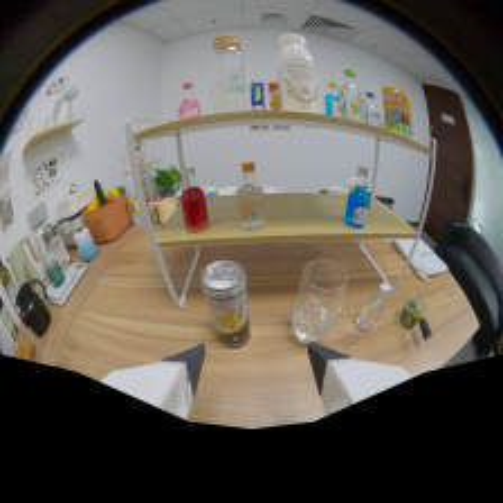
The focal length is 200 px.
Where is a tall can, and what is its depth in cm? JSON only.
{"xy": [223, 281], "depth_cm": 22.3}
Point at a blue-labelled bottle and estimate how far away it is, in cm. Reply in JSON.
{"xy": [358, 200], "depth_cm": 26.3}
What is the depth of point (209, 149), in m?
1.79
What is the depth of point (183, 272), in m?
0.46
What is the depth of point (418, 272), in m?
0.39
